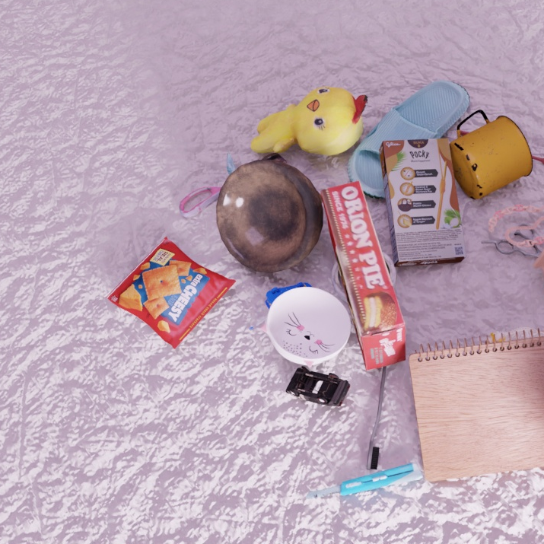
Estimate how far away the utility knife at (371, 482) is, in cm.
87.4
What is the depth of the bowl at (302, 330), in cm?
95.8
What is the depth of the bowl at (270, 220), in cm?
102.0
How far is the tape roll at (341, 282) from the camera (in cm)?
102.2
